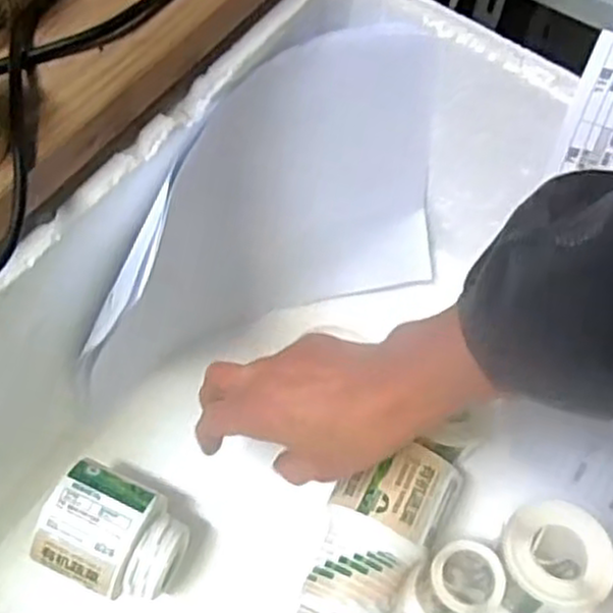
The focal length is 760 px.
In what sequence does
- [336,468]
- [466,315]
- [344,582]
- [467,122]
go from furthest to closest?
1. [467,122]
2. [344,582]
3. [336,468]
4. [466,315]

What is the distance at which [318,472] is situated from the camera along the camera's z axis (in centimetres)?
42.6

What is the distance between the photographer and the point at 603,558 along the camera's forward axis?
47.8 centimetres

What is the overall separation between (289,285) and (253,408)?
19.7 centimetres

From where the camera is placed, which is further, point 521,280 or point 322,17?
point 322,17

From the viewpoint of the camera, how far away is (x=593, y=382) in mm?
342

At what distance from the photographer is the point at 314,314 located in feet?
2.031

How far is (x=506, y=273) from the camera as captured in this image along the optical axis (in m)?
0.335

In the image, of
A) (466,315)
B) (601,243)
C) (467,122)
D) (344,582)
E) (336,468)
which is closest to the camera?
(601,243)

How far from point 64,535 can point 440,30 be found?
388 mm

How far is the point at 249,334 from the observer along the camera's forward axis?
23.87 inches

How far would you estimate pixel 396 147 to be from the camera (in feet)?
1.842

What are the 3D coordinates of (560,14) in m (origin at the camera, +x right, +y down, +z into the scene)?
(0.259, -0.298, 0.795)

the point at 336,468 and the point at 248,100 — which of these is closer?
the point at 336,468

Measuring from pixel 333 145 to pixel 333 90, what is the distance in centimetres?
4.3

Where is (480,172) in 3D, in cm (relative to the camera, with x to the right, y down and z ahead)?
(12.2, -9.4, 54.6)

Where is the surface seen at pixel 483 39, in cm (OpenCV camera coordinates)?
(10.9, -16.5, 47.8)

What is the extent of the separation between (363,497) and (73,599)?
0.205 m

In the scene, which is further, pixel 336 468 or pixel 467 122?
pixel 467 122

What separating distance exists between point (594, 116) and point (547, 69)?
0.041 meters

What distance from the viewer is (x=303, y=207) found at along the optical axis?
1.901 feet

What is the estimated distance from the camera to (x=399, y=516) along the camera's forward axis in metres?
0.480

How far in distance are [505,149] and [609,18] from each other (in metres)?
0.344
